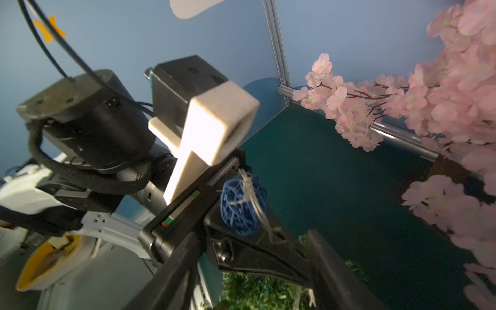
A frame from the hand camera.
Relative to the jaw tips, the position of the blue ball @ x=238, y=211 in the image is higher.
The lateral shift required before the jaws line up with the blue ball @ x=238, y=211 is 1.2 centimeters left.
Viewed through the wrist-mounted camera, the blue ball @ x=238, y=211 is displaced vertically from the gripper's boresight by 0.1 centimeters up.
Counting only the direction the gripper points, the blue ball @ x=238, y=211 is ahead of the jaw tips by 2.3 centimeters.
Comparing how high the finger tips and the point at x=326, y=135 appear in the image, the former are lower.
